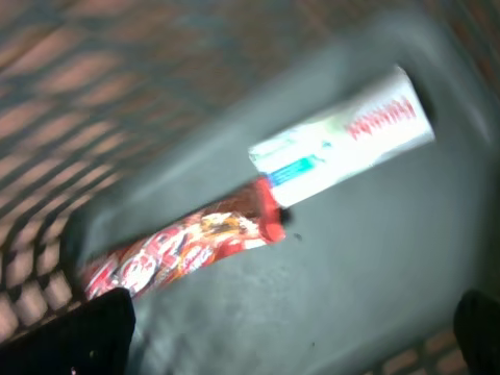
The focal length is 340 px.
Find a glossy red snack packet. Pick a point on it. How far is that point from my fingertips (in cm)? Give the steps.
Where the fingertips would meet: at (288, 307), depth ≈ 9.5 cm
Glossy red snack packet: at (234, 225), depth ≈ 26.2 cm
Ahead = object depth − fingertip depth = 26.2 − 9.5 = 16.7 cm
Right of the fingertips ≈ -4.3 cm
Down from the fingertips ≈ -0.4 cm
Straight-line distance = √(ahead² + right² + down²) = √(16.7² + (-4.3)² + (-0.4)²) = 17.2 cm
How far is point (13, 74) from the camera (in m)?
0.122
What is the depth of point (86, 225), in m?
0.284
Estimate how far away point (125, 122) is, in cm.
19.4
